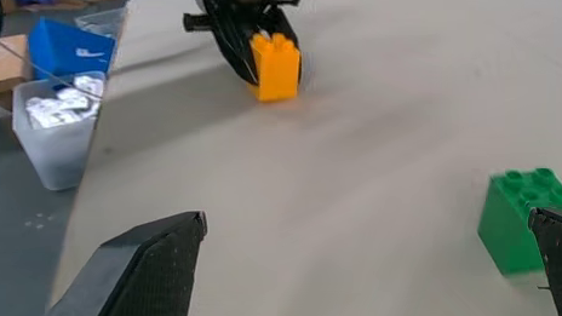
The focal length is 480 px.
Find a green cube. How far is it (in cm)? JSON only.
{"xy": [515, 193], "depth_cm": 22.0}
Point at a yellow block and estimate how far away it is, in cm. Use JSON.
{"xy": [277, 57], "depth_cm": 34.4}
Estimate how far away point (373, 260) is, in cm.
23.4
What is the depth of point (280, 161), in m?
0.304
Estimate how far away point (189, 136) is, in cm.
32.7
